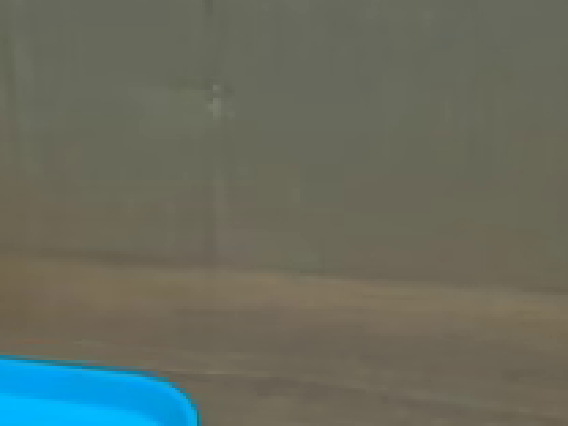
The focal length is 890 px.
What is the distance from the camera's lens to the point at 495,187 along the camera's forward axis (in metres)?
0.597

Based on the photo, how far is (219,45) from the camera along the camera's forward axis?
60.0cm

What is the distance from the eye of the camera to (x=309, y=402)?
1.551ft

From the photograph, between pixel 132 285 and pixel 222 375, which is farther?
pixel 132 285

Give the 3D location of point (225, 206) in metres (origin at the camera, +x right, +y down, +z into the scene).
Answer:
(-0.043, -0.004, 0.635)

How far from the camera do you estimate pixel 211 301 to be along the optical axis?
0.592 m

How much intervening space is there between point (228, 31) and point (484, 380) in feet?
0.914

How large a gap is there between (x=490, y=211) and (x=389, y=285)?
0.085 meters

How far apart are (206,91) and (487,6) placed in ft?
0.620

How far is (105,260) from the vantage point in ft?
2.158

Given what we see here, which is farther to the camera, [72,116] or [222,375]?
[72,116]

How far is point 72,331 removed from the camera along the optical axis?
0.545 meters

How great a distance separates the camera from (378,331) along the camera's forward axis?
0.552 metres

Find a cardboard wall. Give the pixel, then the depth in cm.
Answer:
[258,34], 59.4 cm

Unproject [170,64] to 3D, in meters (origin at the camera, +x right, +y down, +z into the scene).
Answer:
(-0.077, -0.099, 0.609)

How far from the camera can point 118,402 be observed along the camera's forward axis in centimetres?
45.8

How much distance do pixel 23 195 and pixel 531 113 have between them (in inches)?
14.39
